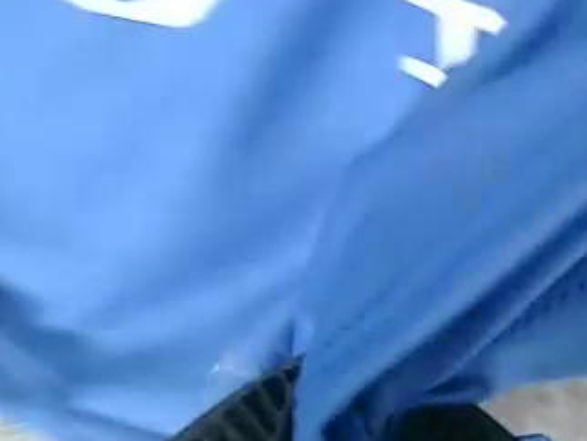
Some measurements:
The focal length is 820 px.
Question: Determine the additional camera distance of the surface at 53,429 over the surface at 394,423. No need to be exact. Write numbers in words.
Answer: eight centimetres

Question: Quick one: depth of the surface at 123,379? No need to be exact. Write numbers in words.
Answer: nineteen centimetres

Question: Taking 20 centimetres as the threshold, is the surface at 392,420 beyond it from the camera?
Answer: no

